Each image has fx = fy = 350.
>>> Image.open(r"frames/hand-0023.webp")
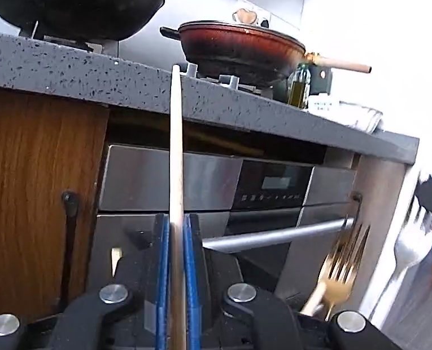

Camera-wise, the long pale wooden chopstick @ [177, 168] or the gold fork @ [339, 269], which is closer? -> long pale wooden chopstick
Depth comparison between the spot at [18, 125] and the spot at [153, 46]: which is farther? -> spot at [153, 46]
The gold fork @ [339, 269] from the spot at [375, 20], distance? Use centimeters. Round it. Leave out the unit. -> 120
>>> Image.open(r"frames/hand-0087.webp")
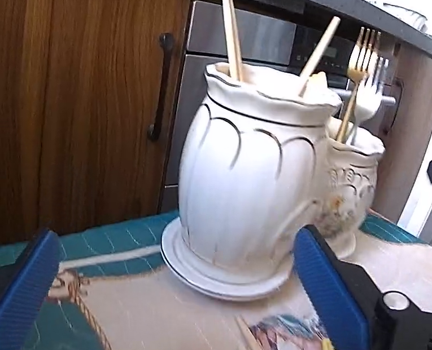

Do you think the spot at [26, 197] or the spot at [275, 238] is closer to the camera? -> spot at [275, 238]
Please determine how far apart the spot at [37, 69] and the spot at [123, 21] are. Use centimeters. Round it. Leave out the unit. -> 12
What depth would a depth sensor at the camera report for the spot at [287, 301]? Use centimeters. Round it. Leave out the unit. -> 25
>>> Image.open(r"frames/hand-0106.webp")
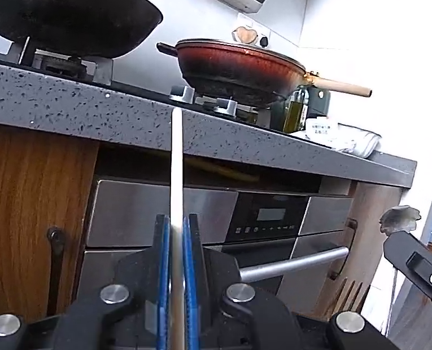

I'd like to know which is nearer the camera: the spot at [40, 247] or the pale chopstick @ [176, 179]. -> pale chopstick @ [176, 179]
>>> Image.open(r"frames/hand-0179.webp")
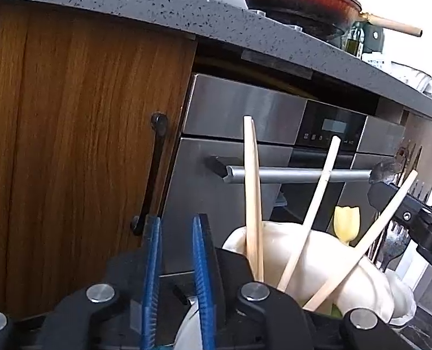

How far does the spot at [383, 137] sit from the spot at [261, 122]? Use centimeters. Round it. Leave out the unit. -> 38
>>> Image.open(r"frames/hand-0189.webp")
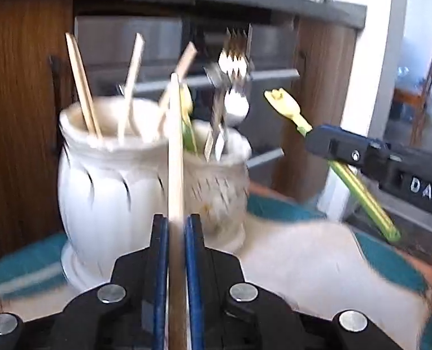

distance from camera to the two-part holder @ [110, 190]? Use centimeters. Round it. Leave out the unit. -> 21
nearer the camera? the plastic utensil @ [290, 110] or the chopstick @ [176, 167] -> chopstick
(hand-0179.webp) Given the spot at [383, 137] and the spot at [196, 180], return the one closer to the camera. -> spot at [196, 180]
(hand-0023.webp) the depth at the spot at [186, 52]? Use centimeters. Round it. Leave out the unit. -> 82
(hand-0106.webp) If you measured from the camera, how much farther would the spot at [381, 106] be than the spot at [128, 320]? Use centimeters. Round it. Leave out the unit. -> 104
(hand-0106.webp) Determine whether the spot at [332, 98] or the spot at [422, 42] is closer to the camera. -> spot at [422, 42]
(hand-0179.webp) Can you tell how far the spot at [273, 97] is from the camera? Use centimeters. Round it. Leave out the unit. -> 47
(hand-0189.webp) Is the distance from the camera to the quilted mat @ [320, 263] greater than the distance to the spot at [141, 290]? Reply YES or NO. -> YES
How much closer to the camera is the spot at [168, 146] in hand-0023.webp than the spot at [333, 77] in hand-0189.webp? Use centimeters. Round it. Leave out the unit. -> 67
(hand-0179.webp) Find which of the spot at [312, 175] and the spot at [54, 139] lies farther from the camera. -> spot at [312, 175]
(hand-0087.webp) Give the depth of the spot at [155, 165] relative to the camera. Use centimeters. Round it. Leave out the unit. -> 52
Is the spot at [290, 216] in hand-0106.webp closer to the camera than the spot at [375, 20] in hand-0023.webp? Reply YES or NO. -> YES
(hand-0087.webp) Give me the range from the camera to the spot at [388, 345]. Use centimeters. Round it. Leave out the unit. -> 6
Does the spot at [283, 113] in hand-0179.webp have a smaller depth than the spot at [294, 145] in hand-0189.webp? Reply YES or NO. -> YES
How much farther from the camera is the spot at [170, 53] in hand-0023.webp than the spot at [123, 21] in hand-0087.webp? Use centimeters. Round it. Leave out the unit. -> 61
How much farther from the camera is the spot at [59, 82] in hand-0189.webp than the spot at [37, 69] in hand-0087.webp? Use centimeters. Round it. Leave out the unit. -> 7
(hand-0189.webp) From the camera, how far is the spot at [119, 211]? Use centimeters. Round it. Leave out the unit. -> 21
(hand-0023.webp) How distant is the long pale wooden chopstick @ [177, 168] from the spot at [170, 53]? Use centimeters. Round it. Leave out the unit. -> 94
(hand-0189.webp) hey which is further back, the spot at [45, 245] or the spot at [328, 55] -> spot at [328, 55]
